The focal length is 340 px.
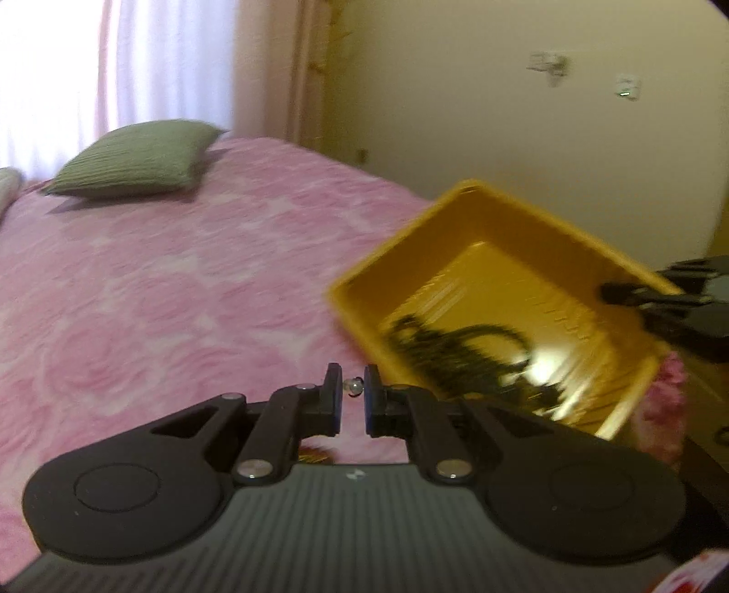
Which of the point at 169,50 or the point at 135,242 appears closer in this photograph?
the point at 135,242

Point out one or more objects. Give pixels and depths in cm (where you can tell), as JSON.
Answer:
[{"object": "small pearl earring", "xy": [353, 387]}, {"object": "yellow tray", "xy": [456, 215], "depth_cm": 35.0}]

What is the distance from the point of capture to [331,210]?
60.3cm

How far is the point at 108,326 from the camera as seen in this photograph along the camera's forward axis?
0.302 meters

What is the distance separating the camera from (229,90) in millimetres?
1472

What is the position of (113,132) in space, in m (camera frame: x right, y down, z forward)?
(-0.652, -0.419, 0.670)

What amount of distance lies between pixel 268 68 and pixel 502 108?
1.228m

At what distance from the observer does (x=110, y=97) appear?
42.02 inches

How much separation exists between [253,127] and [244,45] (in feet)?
1.574

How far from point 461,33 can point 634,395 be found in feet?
5.368

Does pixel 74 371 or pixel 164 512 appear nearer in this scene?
pixel 164 512

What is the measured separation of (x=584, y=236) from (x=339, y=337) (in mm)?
249

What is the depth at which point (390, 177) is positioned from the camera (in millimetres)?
1873

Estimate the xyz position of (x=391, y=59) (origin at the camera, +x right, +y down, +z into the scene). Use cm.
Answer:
(19.5, -125.0, 154.8)

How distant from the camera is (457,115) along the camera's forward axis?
55.01 inches

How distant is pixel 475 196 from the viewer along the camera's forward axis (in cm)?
34.2

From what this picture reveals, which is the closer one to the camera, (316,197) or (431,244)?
(431,244)

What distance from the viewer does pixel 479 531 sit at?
0.042m
